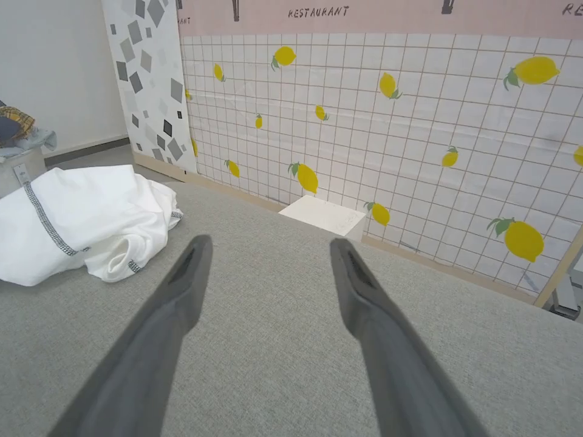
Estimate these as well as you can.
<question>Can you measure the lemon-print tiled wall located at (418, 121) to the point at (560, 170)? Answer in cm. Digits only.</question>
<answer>30.0</answer>
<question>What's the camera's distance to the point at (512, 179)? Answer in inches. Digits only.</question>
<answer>27.8</answer>
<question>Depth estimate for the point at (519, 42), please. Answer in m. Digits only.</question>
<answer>0.607</answer>
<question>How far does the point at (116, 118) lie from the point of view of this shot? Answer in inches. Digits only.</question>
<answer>72.2</answer>
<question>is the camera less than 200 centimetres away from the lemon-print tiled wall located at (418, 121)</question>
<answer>Yep.</answer>
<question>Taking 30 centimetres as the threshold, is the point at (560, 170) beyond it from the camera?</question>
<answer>Yep.</answer>
